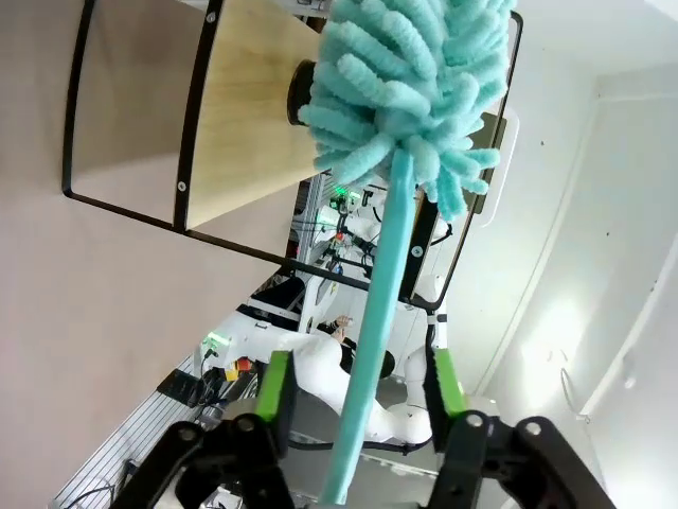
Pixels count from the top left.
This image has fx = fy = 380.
From the viewpoint of this photo, the surface at (38, 361) is 0.31 m away.
Straight-line distance, the surface at (22, 140) to the surface at (218, 370): 1.07 m.
The z-distance from the camera to the surface at (22, 140) is 0.23 m.
The vector from the surface at (270, 23) to the surface at (38, 361) has a length of 0.41 m.
Taking depth into account, the surface at (549, 46) and the surface at (547, 37) are 0.22 m apart.
The distance between the lens and the surface at (450, 446) is 0.09 m.
In this image, the depth of the surface at (549, 46) is roughly 2.48 m.
